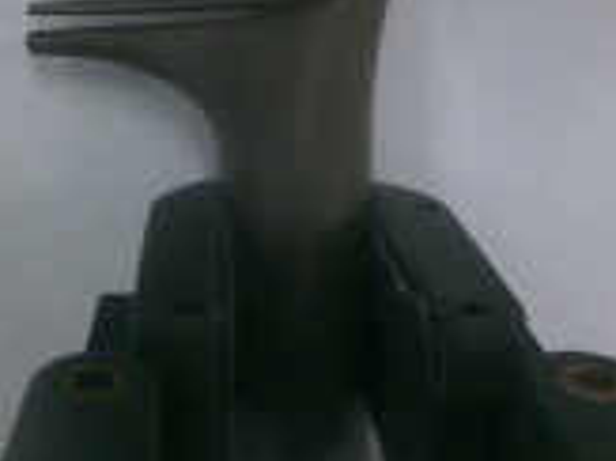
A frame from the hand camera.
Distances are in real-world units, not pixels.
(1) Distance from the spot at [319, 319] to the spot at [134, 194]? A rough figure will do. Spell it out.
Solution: Thirty-eight millimetres.
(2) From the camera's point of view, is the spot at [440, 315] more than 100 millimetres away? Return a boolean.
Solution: False
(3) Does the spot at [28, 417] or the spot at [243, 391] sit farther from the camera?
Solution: The spot at [243, 391].
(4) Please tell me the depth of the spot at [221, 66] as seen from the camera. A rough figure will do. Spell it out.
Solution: Eighty-five millimetres.
